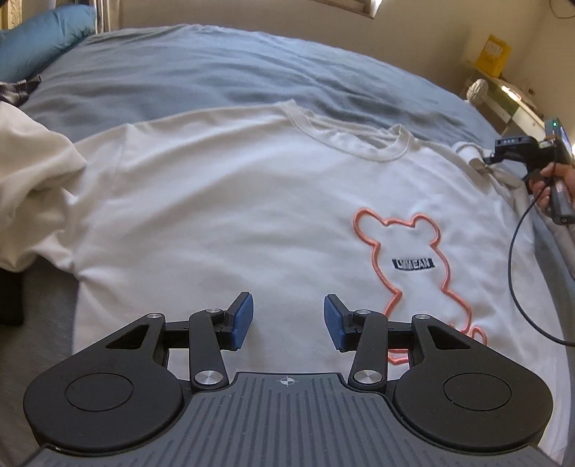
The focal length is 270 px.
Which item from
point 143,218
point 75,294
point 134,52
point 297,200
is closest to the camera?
point 75,294

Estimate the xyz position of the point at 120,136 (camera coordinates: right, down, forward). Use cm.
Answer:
(-18.5, -11.1, 24.1)

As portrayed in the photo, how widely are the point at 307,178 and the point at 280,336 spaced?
0.15 metres

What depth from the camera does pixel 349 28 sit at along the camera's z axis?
1.15m

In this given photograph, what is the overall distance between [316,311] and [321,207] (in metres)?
0.10

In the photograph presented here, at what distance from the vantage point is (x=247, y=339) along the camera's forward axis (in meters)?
0.16

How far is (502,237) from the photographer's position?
296 millimetres

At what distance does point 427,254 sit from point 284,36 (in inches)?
57.78

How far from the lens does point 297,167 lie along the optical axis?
0.26 metres

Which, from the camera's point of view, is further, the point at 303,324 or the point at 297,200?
the point at 297,200

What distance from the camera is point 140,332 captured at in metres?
0.08

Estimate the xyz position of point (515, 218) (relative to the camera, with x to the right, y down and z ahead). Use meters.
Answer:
(0.392, -0.031, 0.341)

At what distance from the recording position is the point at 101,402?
0.04 m

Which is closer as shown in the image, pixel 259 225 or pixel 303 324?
pixel 303 324

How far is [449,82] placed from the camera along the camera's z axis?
1.36m

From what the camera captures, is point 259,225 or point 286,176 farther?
point 286,176

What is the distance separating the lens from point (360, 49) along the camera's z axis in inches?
49.14

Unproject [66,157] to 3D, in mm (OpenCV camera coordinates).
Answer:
(-202, -72, 176)

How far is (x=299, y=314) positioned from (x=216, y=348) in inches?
4.26

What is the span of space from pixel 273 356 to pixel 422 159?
341 millimetres

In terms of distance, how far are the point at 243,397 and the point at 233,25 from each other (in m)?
1.59

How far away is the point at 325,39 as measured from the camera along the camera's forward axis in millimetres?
1201

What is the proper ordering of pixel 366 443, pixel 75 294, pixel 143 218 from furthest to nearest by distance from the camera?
pixel 143 218
pixel 75 294
pixel 366 443
